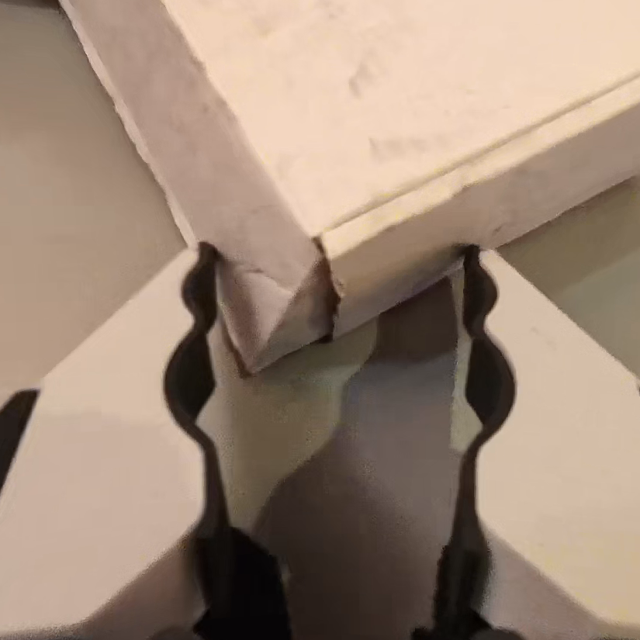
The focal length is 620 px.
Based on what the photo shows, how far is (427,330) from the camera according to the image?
0.523 feet

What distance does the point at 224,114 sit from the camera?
0.119 meters

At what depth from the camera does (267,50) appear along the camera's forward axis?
0.398ft

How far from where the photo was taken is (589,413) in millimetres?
85

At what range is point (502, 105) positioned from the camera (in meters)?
0.117

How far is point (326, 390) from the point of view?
0.155 meters

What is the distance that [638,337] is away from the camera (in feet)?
0.518

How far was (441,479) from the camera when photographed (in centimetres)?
14.8
